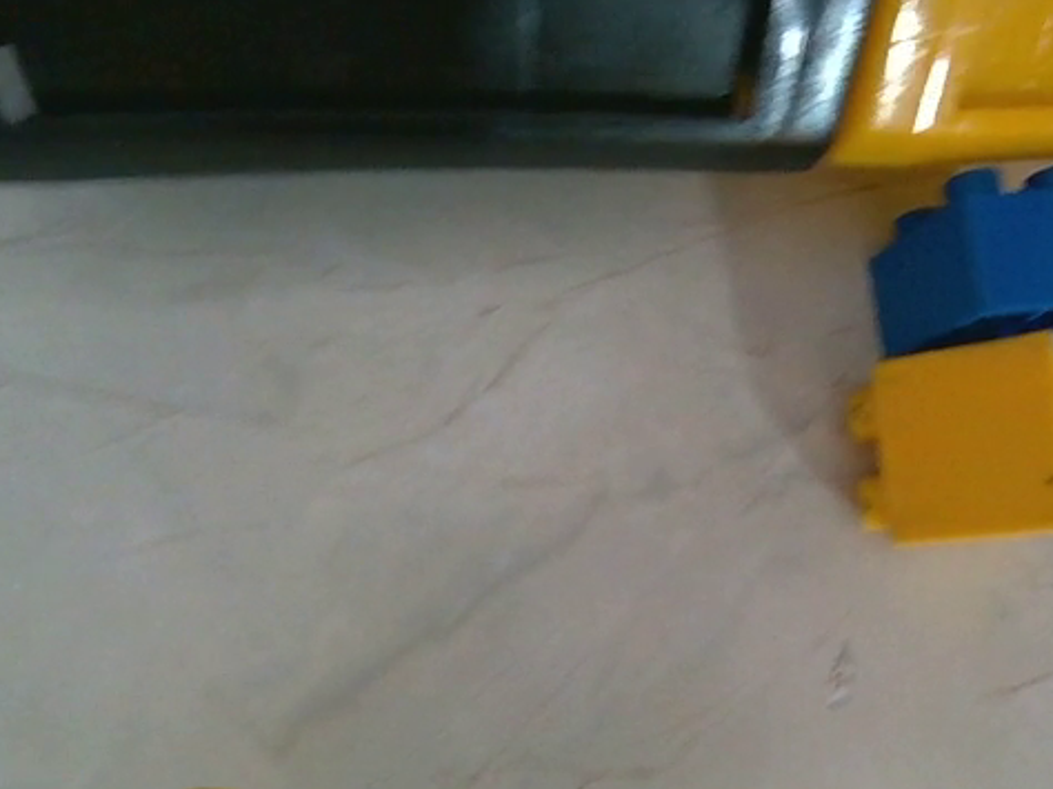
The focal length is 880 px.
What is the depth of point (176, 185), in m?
0.134
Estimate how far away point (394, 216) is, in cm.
14.2
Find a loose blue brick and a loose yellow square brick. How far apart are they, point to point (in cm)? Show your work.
Loose blue brick: at (1005, 261), depth ≈ 13.4 cm
Loose yellow square brick: at (971, 436), depth ≈ 13.9 cm
Gap across the image ≈ 2.7 cm
Depth gap = 13.9 − 13.4 = 0.5 cm
Total distance = √(gap across the image² + depth gap²) = √(2.7² + 0.5²) = 2.7 cm
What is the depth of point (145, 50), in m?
0.099
